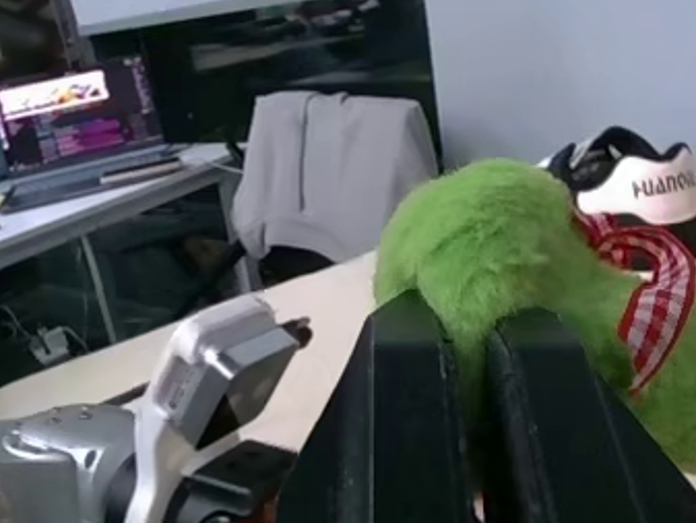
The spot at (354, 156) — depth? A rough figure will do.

roughly 1.3 m

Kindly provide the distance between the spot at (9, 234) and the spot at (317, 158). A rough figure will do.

roughly 0.5 m

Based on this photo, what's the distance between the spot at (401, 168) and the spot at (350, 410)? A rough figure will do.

roughly 1.2 m

